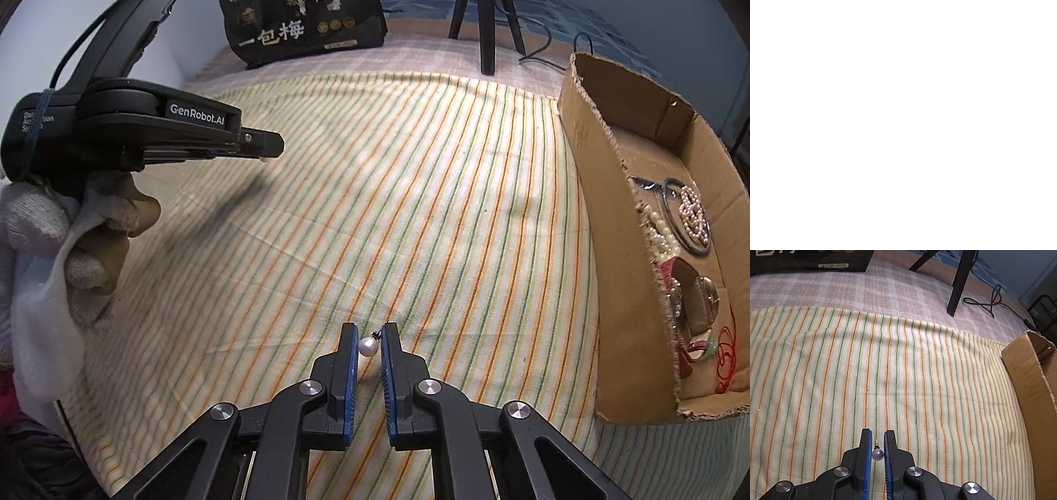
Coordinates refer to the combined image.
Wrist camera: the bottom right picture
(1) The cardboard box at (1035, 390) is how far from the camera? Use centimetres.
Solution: 20.7
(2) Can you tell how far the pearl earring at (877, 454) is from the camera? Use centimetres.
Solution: 10.8
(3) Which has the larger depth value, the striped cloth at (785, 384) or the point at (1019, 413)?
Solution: point at (1019, 413)
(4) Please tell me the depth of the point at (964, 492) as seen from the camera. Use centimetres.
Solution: 6.4
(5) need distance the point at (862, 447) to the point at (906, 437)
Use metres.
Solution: 0.067
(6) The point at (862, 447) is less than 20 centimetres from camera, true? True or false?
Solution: True.
